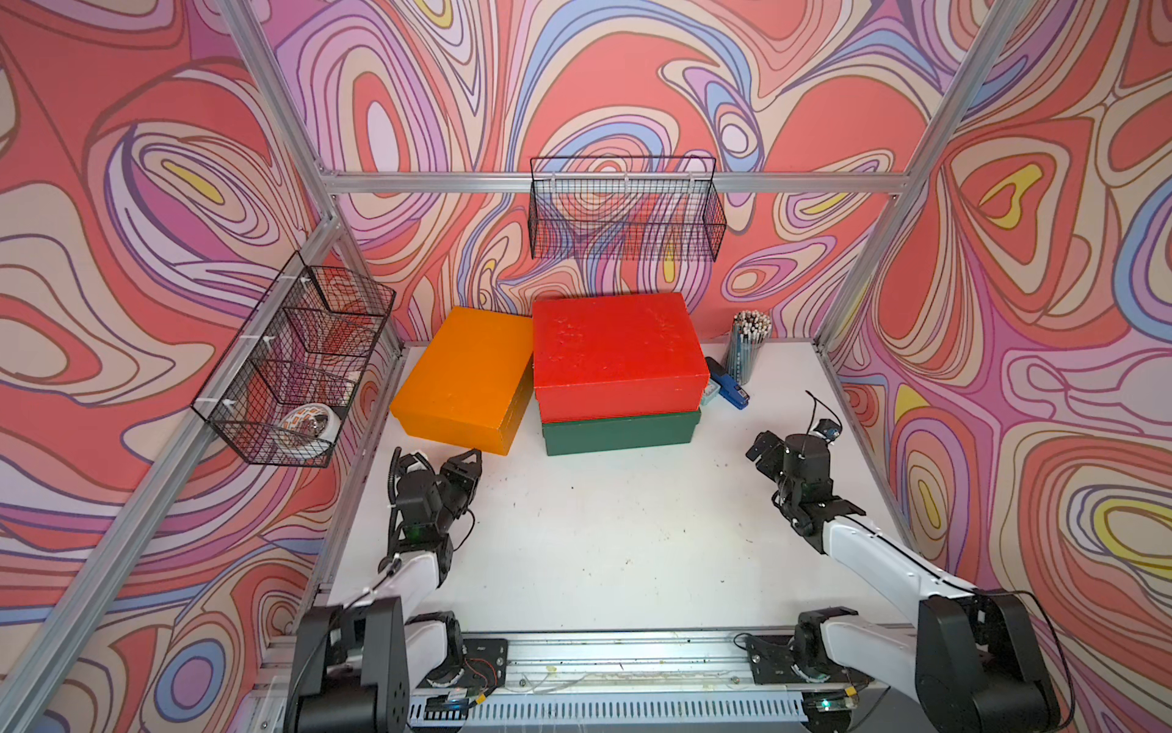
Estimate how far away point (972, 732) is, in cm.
39.6
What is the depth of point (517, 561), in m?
0.990
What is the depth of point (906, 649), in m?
0.511
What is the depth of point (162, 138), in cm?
59.2
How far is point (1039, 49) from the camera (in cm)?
66.4
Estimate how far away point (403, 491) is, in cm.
67.5
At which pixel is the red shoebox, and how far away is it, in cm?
(625, 356), 89.1 cm
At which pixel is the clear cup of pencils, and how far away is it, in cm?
(751, 328), 100.7 cm
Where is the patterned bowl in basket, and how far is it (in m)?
(304, 433), 0.711 m
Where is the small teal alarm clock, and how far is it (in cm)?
(712, 389), 109.3 cm
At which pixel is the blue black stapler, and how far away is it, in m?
(727, 385), 1.092 m
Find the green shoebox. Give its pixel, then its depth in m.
(679, 429), 0.943 m
